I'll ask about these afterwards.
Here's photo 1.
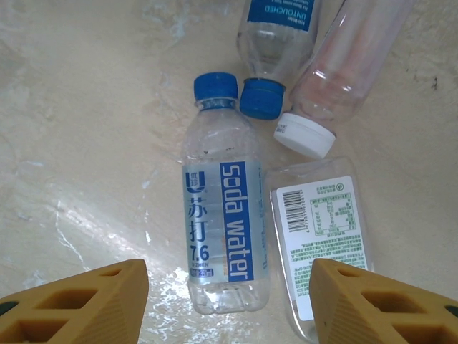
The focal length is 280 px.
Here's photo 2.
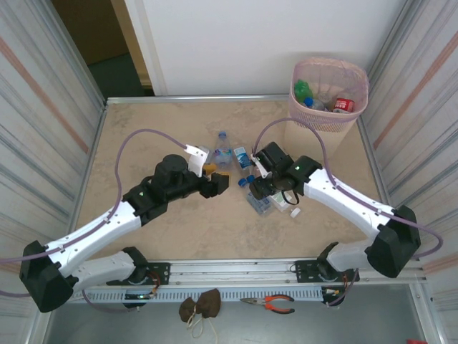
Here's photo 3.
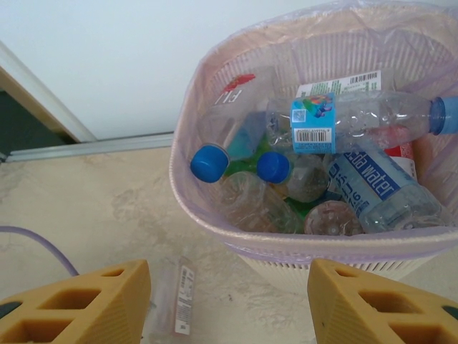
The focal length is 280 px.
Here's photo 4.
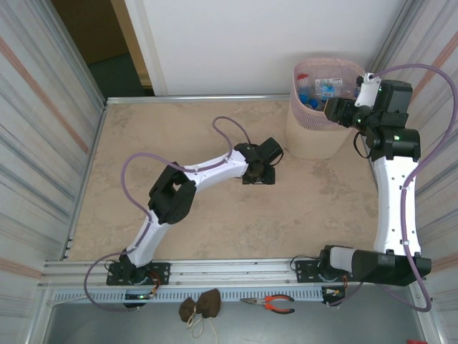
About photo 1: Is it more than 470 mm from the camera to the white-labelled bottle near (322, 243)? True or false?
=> False.
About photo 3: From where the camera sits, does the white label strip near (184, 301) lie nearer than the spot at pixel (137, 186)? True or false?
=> True.
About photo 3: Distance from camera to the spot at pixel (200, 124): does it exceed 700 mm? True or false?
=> False.
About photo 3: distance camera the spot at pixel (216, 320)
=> About 438 mm.
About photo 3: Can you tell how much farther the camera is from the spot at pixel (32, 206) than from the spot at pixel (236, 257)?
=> About 209 mm.
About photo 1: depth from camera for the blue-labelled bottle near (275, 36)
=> About 181 mm.
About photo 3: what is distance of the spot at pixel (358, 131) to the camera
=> About 245 mm.
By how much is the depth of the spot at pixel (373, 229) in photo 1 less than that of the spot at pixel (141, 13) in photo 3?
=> 289 mm.
